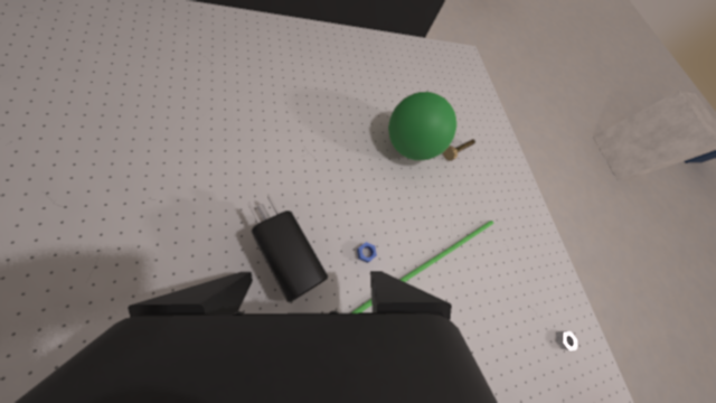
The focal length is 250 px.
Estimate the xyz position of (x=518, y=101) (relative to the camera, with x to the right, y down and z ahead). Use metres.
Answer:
(1.144, -0.714, 1.812)

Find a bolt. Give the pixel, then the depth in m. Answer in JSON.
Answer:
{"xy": [453, 151], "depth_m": 0.239}

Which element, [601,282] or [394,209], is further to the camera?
[601,282]

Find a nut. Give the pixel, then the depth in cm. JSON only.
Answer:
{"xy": [370, 249], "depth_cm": 19.2}

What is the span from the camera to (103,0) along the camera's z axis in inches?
8.30

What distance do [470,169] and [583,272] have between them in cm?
165.1

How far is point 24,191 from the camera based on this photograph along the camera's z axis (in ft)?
0.492

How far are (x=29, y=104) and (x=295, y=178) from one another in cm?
17.7

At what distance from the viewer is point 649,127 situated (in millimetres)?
1619

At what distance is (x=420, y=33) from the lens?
1.485ft

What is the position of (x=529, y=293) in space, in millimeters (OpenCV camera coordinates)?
(150, 80, 221)

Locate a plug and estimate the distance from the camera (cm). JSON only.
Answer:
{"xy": [286, 252], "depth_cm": 14.3}

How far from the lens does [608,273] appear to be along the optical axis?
1440 millimetres

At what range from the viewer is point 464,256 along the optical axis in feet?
0.711

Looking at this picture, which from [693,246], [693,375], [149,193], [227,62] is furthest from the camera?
[693,246]

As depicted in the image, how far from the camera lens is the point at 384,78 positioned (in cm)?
26.9

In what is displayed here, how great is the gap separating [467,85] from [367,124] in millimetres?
153

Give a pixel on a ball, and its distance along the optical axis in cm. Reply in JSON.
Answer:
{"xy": [422, 125], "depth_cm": 19.2}

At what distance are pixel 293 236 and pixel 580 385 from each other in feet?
0.837

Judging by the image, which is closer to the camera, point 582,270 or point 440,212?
point 440,212

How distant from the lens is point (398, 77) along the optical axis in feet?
0.906
